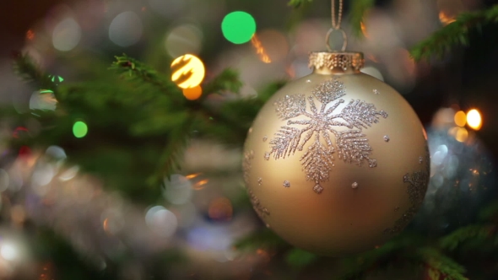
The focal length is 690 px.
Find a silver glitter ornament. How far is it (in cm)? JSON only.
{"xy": [337, 158], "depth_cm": 24.9}
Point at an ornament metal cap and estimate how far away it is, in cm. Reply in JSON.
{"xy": [336, 61], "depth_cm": 26.9}
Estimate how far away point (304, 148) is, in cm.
25.2
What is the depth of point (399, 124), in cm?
25.7
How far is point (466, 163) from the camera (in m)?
0.326
